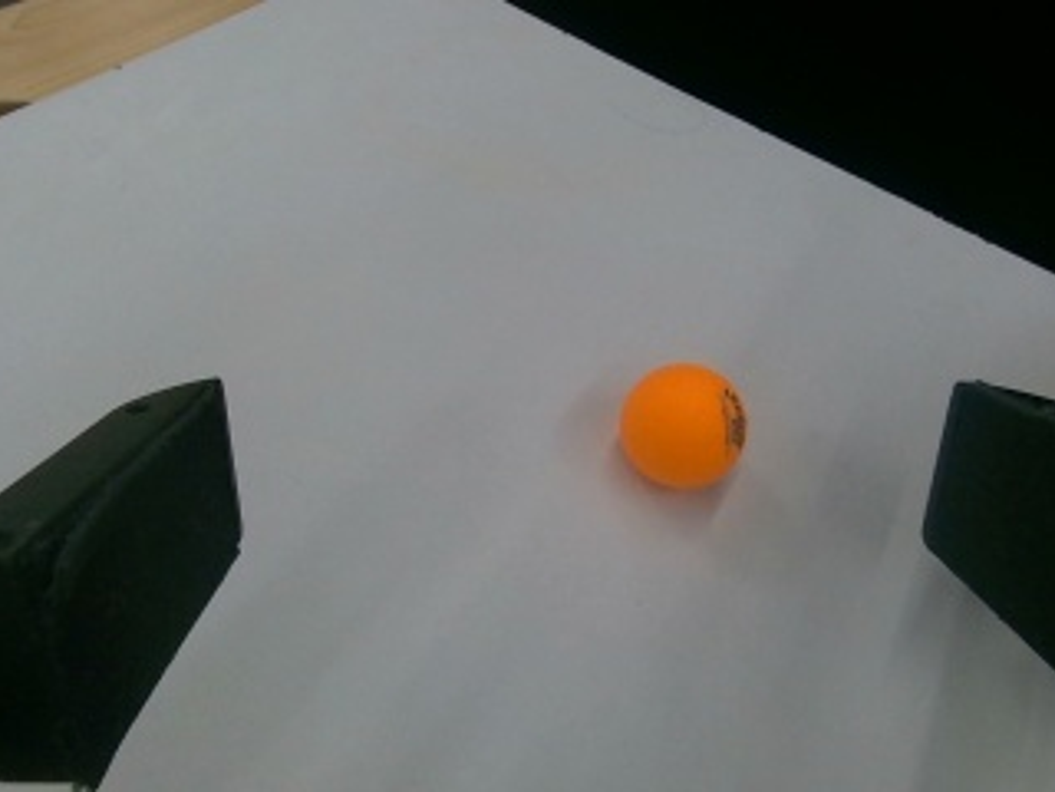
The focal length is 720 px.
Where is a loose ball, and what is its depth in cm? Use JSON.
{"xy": [687, 427], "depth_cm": 21.6}
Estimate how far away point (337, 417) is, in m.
0.235
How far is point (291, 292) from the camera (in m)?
0.261
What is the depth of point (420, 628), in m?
0.200
